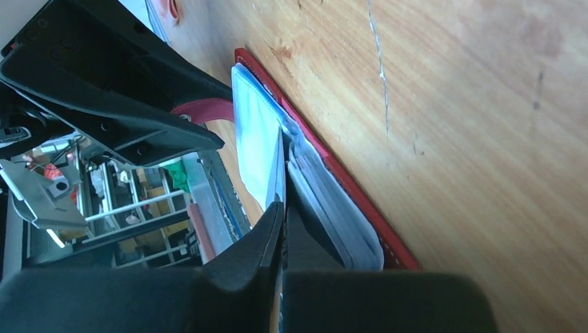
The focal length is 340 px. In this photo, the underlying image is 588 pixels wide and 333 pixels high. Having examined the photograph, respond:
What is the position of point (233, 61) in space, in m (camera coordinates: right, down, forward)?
(-0.041, -0.071, 0.230)

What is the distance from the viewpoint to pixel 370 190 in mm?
117

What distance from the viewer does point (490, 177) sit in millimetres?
72

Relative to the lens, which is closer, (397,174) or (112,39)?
(397,174)

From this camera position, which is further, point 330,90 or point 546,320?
point 330,90

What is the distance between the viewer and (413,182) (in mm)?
95

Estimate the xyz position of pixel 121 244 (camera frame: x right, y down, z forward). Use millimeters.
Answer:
(-2362, 1066, 4721)

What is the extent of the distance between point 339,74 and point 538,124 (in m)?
0.07

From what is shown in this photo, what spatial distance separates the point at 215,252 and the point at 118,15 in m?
0.61

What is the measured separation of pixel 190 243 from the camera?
197.27 inches

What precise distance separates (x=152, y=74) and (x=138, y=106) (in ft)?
0.12

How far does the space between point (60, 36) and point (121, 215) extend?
4.83 meters

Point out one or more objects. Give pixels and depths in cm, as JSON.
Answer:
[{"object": "card holder", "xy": [334, 186], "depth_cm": 12.9}]

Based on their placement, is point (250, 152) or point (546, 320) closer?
point (546, 320)

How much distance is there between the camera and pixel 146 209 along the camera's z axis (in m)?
4.57

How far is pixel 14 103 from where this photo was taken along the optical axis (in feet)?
0.84

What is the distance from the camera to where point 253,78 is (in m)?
0.18

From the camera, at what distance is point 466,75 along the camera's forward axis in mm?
70
